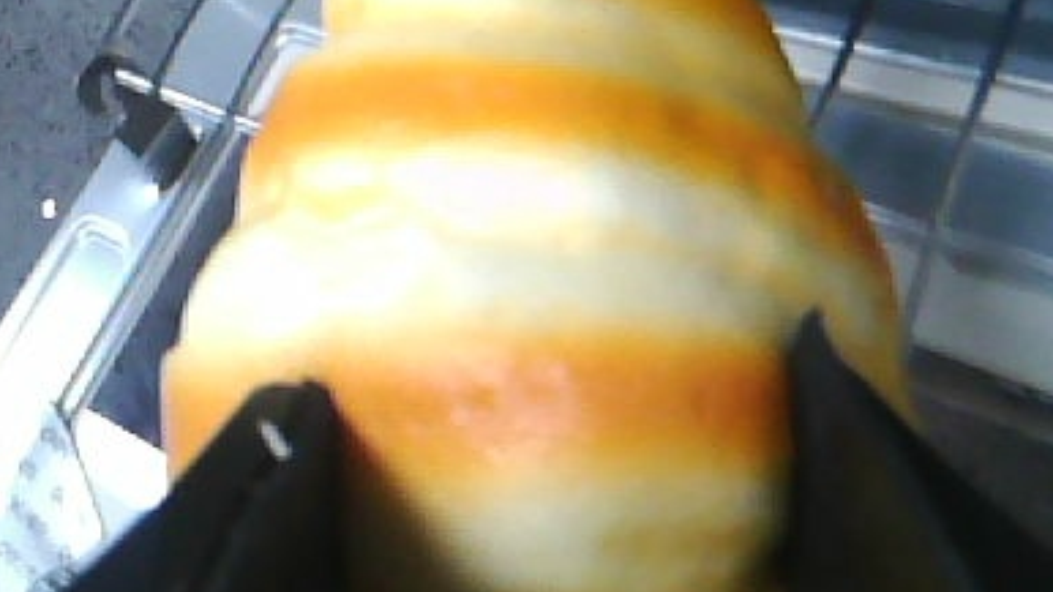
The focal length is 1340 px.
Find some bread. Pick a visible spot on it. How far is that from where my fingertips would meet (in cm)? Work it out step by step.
Where the fingertips would meet: pixel (564, 479), depth ≈ 11.7 cm
Bread: pixel (546, 222), depth ≈ 10.0 cm
Ahead = object depth − fingertip depth = 10.0 − 11.7 = -1.7 cm
Right of the fingertips ≈ -0.2 cm
Down from the fingertips ≈ -2.4 cm
Straight-line distance = √(ahead² + right² + down²) = √((-1.7)² + (-0.2)² + (-2.4)²) = 2.9 cm
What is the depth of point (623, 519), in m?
0.093
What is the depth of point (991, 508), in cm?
8.4
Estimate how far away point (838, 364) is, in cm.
10.3
